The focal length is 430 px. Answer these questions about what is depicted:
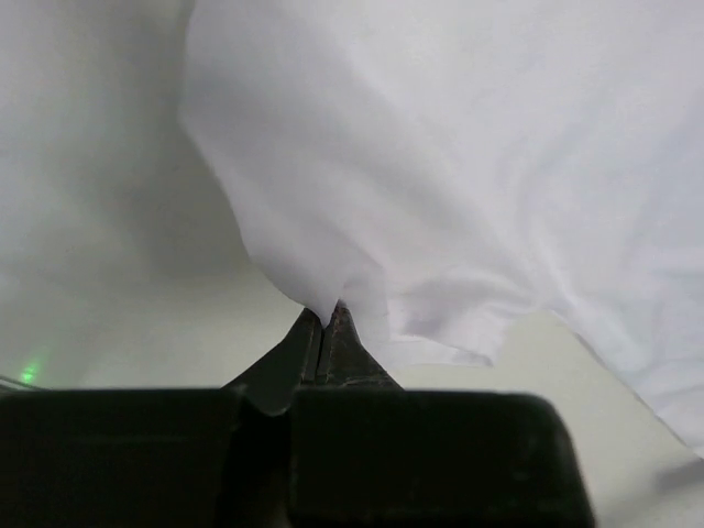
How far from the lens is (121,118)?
0.140 metres

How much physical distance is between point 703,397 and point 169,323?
358mm

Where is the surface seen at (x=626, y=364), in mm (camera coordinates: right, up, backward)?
(176, -60, -267)

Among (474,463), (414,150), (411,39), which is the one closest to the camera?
(474,463)

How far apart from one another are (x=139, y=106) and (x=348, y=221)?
8.4 cm

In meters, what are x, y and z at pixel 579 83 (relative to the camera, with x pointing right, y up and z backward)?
(0.082, 0.065, -0.149)

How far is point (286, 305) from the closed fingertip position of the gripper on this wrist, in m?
0.056

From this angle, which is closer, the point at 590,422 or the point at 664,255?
the point at 664,255

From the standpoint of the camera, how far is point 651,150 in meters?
0.170

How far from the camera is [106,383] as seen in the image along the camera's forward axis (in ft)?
0.733

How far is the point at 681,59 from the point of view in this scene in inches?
5.82

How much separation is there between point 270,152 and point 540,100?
0.098 m

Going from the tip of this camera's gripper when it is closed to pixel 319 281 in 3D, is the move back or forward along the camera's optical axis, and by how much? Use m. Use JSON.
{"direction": "forward", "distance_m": 0.040}

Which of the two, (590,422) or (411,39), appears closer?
(411,39)

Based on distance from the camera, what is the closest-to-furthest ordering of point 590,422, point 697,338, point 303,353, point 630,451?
point 303,353 < point 697,338 < point 590,422 < point 630,451

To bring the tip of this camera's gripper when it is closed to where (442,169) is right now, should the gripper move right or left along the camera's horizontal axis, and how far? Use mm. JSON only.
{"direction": "right", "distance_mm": 43}

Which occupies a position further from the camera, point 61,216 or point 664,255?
point 664,255

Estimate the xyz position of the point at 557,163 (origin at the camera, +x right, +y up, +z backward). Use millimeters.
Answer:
(84, 41, -169)

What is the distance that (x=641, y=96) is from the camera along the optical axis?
15.5 centimetres

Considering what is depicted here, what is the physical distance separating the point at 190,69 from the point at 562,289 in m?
0.191

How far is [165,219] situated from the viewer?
16.6cm

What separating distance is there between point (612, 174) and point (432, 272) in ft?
0.272

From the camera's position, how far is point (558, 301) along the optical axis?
21.9 centimetres

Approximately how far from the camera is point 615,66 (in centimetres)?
14.7

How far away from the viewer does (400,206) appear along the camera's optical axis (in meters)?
0.173

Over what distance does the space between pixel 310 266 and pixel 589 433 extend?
0.890 ft

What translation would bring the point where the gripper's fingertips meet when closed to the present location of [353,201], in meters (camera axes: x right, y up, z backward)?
(0.009, 0.043, -0.020)
